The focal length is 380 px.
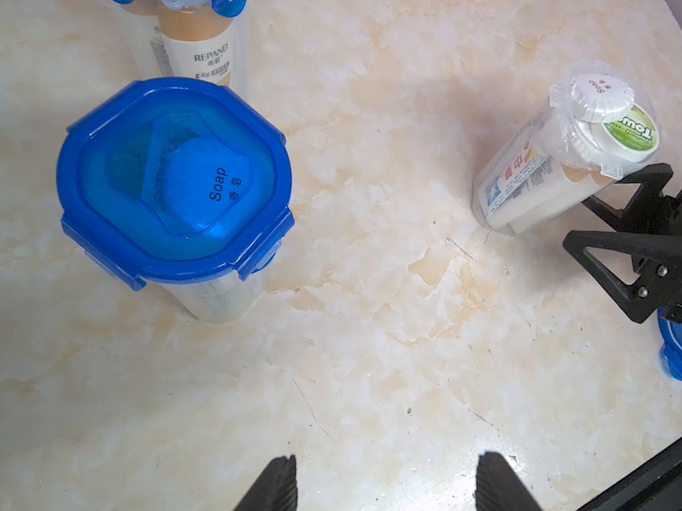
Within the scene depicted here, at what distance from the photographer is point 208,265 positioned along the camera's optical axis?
154mm

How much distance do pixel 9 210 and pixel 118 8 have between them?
154 millimetres

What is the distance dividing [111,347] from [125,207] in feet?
0.499

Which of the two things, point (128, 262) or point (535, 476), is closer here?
point (128, 262)

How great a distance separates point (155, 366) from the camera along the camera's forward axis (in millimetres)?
273

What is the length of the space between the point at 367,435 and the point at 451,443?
69 millimetres

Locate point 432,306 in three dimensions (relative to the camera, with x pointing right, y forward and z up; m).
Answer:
(0.081, 0.324, -0.042)

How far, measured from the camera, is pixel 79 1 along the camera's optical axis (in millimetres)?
347

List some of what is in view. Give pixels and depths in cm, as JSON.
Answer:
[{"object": "green-labelled tub", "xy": [631, 127], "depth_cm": 23.6}, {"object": "white soap tub", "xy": [601, 94], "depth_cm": 23.4}, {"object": "soap packet", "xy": [210, 189], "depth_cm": 16.4}, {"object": "labelled bottle", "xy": [202, 53], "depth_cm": 24.4}, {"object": "toothpaste tube", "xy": [519, 171], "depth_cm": 29.5}]

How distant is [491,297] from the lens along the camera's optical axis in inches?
13.30

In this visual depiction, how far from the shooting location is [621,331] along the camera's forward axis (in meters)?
0.354

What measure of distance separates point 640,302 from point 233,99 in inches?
11.65

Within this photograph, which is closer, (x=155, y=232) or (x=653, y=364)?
(x=155, y=232)

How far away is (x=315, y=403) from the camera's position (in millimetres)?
283

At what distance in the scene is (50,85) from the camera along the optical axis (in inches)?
12.56

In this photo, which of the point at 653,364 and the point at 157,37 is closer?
the point at 157,37

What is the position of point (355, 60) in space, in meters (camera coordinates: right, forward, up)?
(0.017, 0.389, 0.184)

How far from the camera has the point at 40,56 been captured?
0.325m
